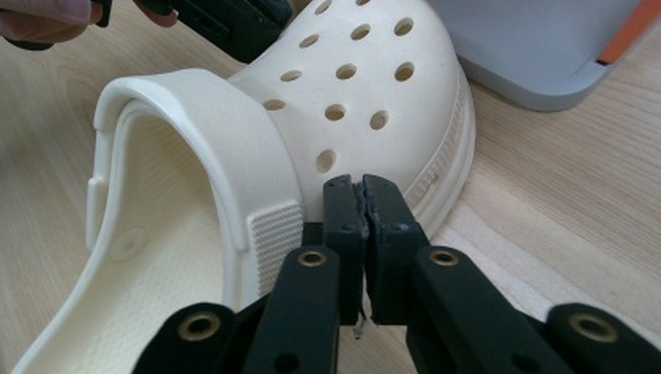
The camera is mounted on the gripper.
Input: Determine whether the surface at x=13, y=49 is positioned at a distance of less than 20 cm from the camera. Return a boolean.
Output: false
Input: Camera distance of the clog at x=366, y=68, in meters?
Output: Close to 0.126 m.
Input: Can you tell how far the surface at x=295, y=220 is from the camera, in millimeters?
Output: Close to 77 mm.
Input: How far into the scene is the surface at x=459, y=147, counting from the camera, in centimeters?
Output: About 13.6 cm.
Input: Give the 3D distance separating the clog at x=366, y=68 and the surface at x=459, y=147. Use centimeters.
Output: The distance is about 4.8 cm.
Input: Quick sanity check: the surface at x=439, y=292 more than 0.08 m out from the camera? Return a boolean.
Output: false
